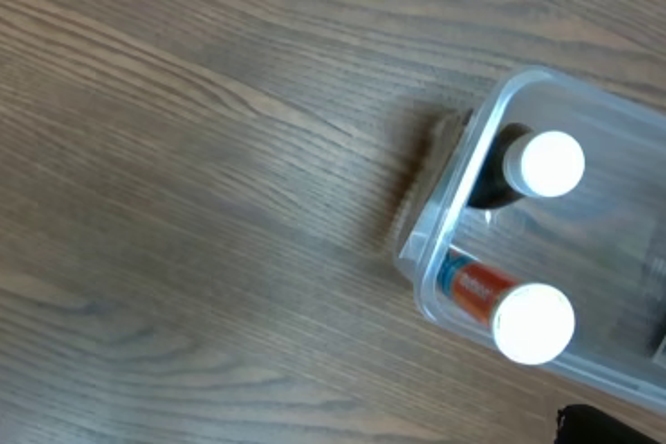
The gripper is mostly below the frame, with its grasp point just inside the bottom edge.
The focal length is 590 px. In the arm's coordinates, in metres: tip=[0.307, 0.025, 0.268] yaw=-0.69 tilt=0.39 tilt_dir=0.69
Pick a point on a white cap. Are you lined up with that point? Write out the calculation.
White cap: pixel (544, 154)
Spot straight below the gripper: (236, 239)
Offset right in the image ≈ 0.133 m
Offset up in the image ≈ 0.050 m
Image right, in the arm's axes = (cos(yaw), sin(yaw)) = (cos(-0.69), sin(-0.69)) = (0.771, -0.637)
Image up, in the arm's axes = (-sin(yaw), cos(yaw)) = (0.637, 0.771)
Move = offset right × image right + offset up × image up = 0.133 × (0.771, -0.637) + 0.050 × (0.637, 0.771) = (0.134, -0.046) m
New position = tip + move = (0.307, 0.025) + (0.134, -0.046) = (0.441, -0.021) m
Length of the move = √(0.134² + (-0.046)²) = 0.142 m
Lined up (within 0.02 m)? 0.142 ≥ 0.02, so no
